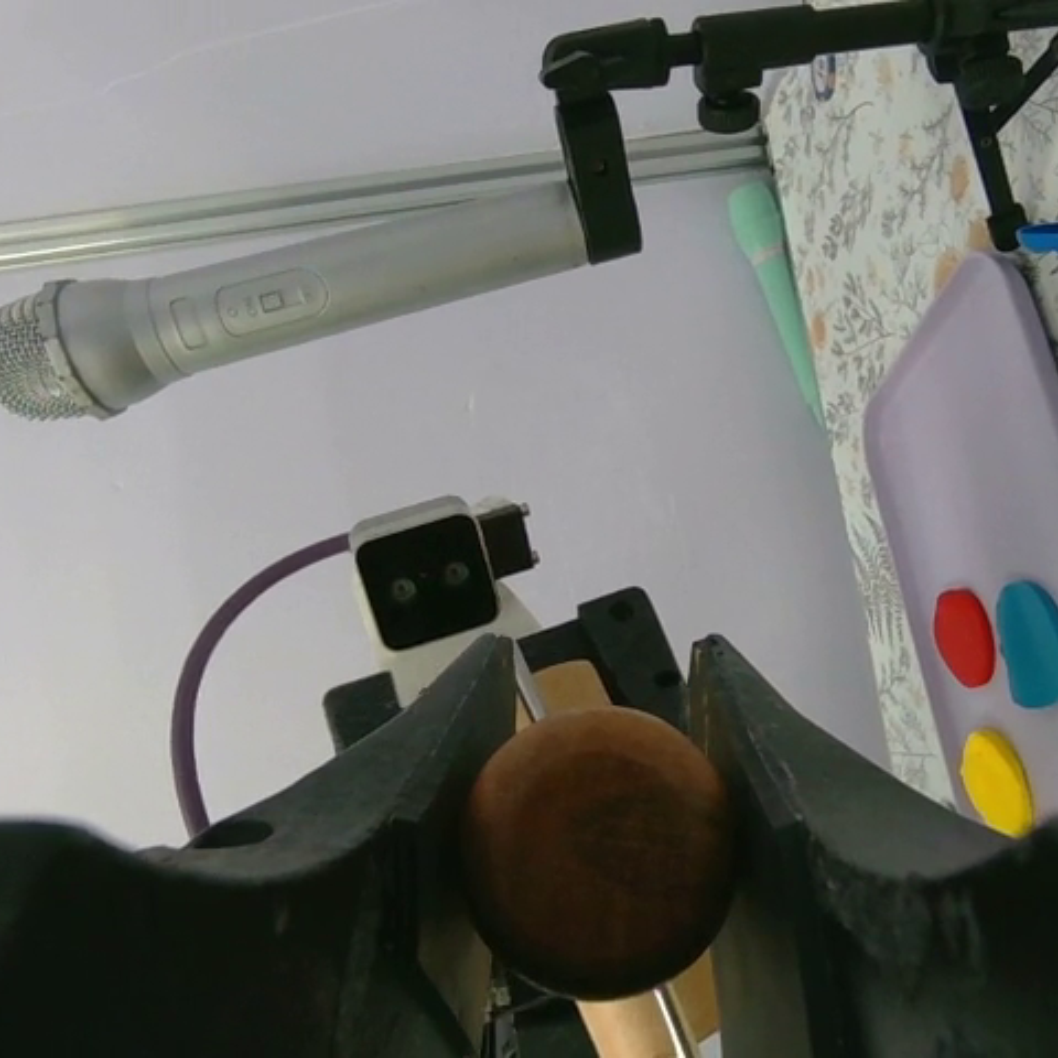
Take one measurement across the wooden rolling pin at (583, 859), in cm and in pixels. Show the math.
Physical size ≈ 2.6 cm
Opposite edges: (463, 859), (730, 859)
Apparent size = 730 - 463 = 267 px
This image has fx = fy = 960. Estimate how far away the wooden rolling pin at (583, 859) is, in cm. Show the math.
Depth = focal length * physical size / apparent size = 960 * 2.6 / 267 = 9.3 cm
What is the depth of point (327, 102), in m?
0.818
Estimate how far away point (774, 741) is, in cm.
9.8
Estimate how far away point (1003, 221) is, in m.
0.406
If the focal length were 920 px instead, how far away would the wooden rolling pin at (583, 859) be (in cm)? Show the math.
Depth = focal length * physical size / apparent size = 920 * 2.6 / 267 = 9.0 cm
